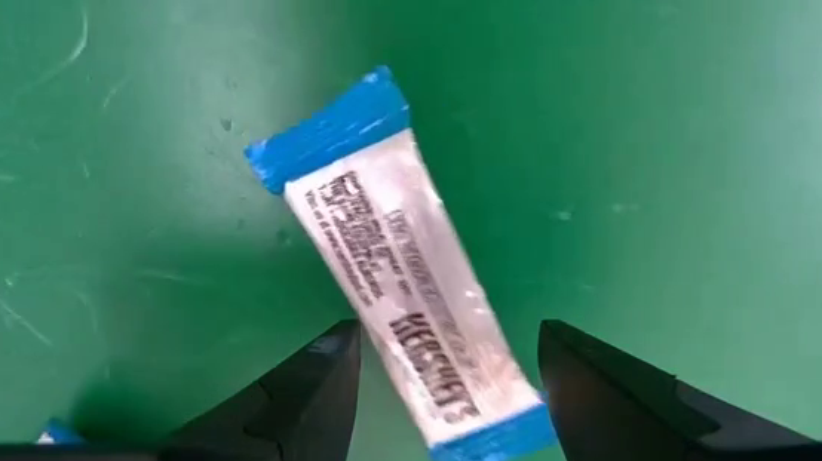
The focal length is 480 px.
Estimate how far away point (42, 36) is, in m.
0.099
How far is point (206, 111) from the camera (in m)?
0.106
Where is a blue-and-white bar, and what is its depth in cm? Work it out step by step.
Pixel: (405, 282)
Opposite edges: (316, 112), (508, 460)
Size in the image = sqrt((508 - 316)^2 + (460 - 112)^2) = 397 px
Actual size ≈ 9.6 cm
Distance = focal length * actual size / size in the image = 480 * 9.6 / 397 = 11.6 cm
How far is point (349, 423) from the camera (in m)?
0.093
